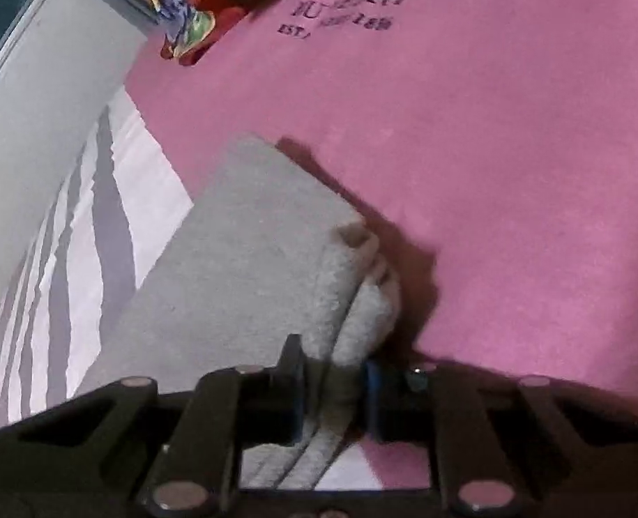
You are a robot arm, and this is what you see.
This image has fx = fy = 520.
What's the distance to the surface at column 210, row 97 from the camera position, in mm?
I'd say 401 mm.
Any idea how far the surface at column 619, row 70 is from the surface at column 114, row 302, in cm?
I get 32.7 cm.
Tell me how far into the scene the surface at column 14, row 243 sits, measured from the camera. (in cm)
Around 180.8 cm.
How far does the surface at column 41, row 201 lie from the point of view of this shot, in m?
Somewhere near 1.805 m.
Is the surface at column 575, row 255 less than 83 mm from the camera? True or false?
false
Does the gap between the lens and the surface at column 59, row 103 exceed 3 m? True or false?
false
